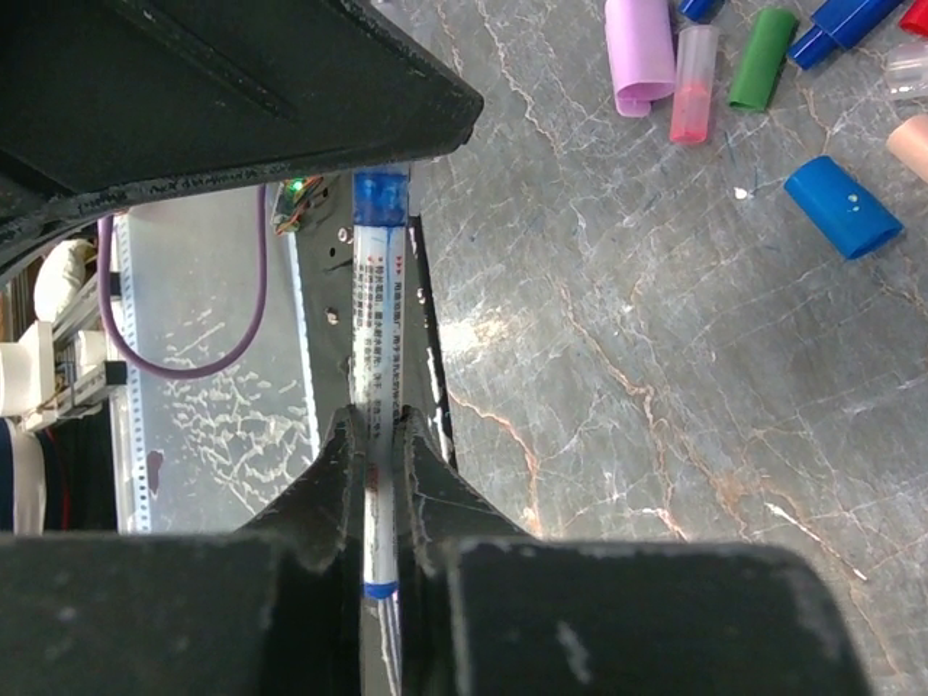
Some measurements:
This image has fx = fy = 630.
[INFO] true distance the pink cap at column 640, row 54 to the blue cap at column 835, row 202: 0.088 m
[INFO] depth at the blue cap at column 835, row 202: 0.187 m
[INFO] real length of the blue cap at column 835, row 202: 0.033 m
